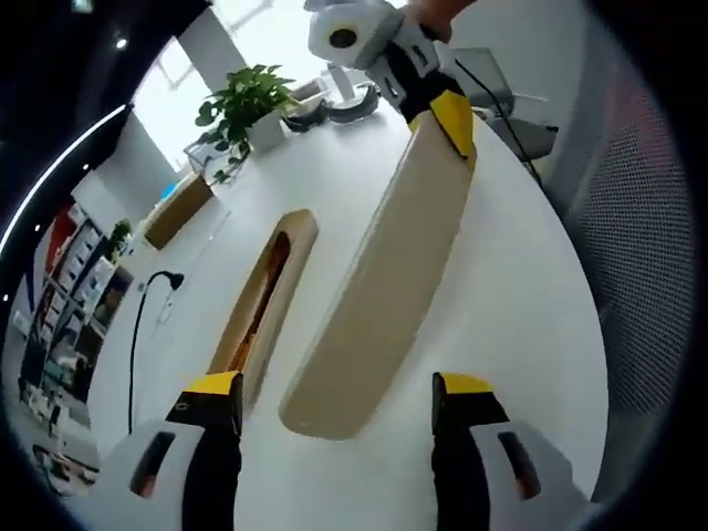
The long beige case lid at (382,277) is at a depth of 12 centimeters.
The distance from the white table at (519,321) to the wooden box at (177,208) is 91 centimeters.
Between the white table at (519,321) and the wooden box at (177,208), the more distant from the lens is the wooden box.
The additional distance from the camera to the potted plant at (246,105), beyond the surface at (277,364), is 44 centimeters.
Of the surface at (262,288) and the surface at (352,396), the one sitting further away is the surface at (262,288).
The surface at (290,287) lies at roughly 24 centimeters from the camera.
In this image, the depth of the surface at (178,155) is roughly 300 centimeters.
